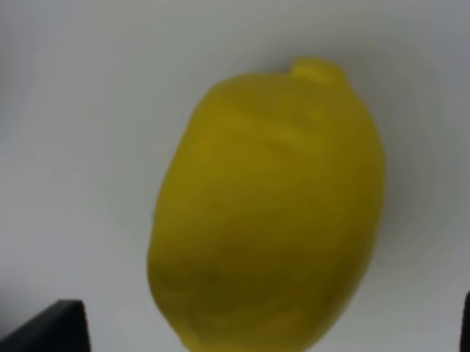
* **lateral gap from the gripper to the lemon:** left by 3 mm
* **the lemon vertical displacement from end effector boresight, wrist camera:** up by 25 mm
